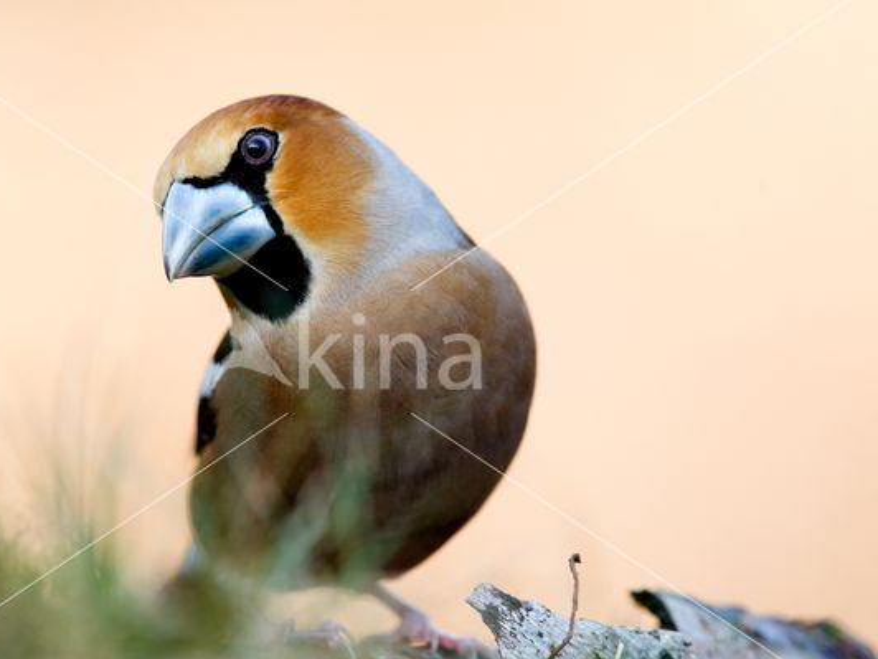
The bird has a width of 6 centimeters.
